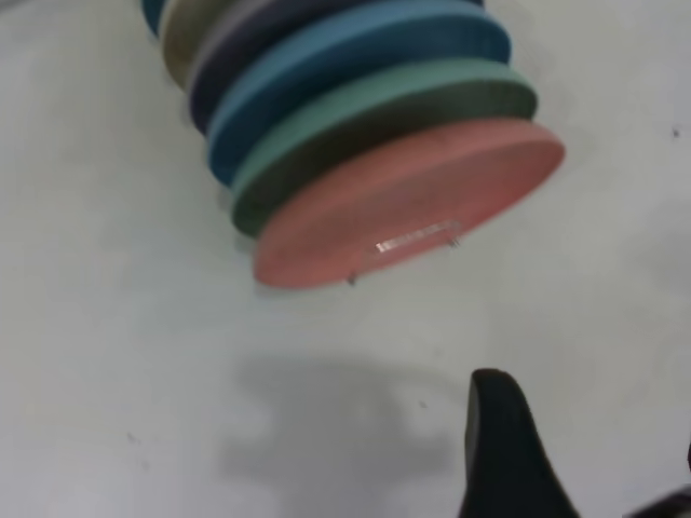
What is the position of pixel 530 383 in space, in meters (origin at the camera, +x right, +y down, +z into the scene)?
(0.134, 0.088, 0.499)

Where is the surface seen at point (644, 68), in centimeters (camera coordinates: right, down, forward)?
(23.2, -15.8, 53.2)

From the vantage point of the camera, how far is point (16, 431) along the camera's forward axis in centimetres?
49.0

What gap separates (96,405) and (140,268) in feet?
0.349

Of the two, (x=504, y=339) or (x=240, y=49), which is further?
(x=504, y=339)

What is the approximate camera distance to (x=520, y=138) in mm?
322

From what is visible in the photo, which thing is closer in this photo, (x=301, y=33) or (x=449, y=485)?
(x=301, y=33)

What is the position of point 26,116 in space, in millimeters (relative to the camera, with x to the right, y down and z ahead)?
(-256, -119, 524)

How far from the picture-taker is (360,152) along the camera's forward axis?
1.103 feet

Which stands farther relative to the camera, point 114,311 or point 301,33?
point 114,311

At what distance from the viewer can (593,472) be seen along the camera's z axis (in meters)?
0.492

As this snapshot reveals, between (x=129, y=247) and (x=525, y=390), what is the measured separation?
1.049ft

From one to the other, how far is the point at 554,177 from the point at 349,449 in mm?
262

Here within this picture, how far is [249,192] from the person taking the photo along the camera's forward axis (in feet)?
1.199

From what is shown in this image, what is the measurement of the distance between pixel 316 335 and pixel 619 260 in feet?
0.784

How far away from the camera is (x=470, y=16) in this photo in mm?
341

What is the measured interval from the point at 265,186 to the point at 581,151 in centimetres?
28.4

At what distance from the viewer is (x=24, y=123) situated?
523 mm

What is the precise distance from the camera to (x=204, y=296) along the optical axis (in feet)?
1.658

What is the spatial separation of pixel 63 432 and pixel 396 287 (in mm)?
269

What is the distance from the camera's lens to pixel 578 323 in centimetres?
50.5
